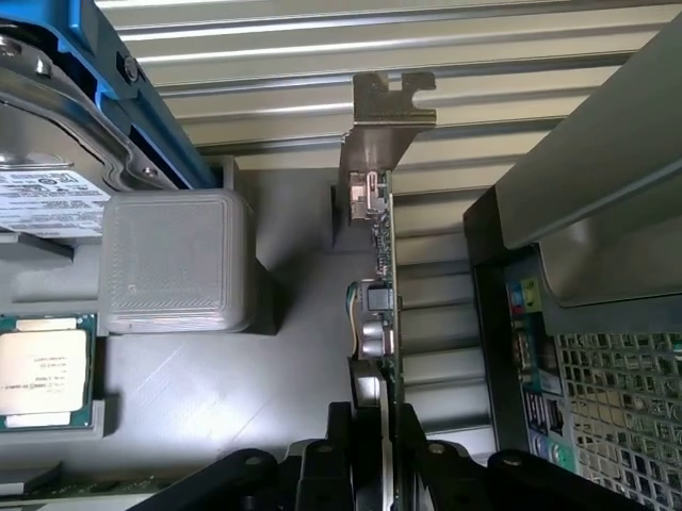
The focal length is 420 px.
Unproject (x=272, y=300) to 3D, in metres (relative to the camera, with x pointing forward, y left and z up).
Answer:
(0.213, 0.034, -0.020)

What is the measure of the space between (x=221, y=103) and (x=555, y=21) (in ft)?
0.709

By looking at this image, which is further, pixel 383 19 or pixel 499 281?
pixel 383 19

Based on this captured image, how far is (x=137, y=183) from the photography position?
143 mm

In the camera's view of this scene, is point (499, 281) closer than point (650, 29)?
Yes

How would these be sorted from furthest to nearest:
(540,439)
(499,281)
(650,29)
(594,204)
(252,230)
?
(650,29), (499,281), (540,439), (594,204), (252,230)

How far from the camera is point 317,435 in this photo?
0.208 m

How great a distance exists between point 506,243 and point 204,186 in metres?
0.130

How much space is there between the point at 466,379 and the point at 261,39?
23.1 centimetres

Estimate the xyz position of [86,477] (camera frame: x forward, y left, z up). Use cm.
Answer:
(20.1, 12.3, -10.5)

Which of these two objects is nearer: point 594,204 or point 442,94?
point 594,204

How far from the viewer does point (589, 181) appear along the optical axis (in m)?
0.117

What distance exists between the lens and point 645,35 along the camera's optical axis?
263mm

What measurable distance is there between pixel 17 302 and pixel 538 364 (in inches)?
10.08

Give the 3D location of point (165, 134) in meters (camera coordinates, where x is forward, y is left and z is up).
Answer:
(0.135, 0.056, 0.041)

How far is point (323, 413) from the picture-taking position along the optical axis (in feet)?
0.689

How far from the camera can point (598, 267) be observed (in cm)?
13.9

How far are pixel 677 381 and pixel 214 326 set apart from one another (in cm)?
12.1

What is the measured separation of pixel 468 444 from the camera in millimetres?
215

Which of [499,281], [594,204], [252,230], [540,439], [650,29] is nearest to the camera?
[252,230]

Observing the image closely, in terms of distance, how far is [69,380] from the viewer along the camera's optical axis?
0.642 ft

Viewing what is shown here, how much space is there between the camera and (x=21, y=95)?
3.64 inches

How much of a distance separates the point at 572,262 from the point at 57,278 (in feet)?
0.797
